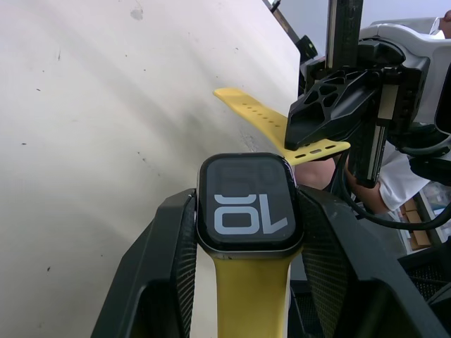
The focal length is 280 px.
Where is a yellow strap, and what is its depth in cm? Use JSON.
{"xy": [251, 285], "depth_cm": 8.8}
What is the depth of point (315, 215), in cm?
7.8
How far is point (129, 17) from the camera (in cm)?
19.1
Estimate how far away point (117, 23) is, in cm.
18.0
